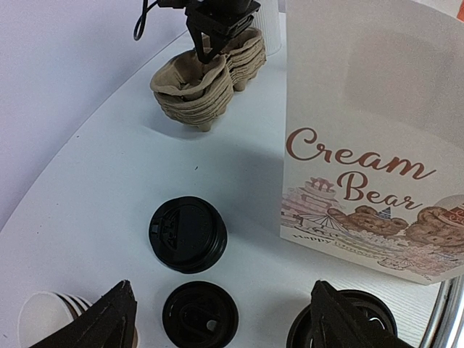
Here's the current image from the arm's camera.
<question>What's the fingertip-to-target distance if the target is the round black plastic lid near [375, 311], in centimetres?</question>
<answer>Roughly 13.1 centimetres.</answer>
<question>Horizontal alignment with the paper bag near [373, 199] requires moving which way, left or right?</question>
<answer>Right.</answer>
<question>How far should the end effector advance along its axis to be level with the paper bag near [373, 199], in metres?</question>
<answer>Roughly 0.056 metres.</answer>
